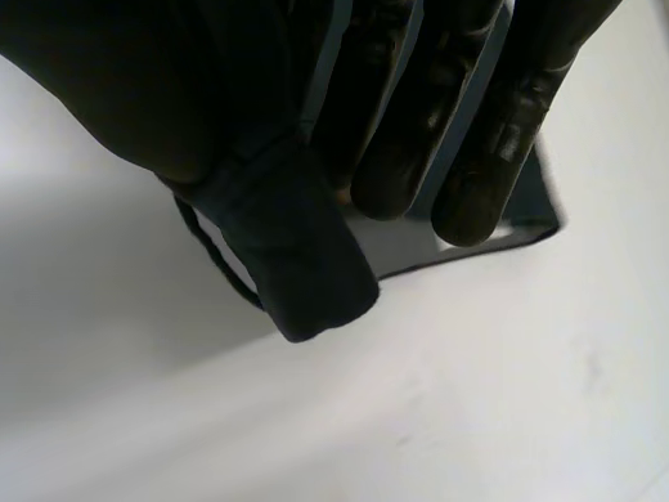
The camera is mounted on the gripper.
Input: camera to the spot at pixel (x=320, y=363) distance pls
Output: Roughly 28.6 centimetres.
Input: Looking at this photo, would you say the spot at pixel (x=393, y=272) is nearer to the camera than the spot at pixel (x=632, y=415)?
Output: Yes
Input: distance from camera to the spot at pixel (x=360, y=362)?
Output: It's roughly 30.2 centimetres from the lens.
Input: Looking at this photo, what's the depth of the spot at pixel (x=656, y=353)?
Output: 49.0 centimetres, roughly.
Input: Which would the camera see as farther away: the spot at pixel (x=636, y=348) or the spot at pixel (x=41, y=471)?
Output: That's the spot at pixel (x=636, y=348).
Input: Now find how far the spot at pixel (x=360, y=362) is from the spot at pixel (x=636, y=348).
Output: Somewhere around 30.8 centimetres.
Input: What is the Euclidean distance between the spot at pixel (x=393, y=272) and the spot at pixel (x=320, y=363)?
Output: ~7.7 centimetres
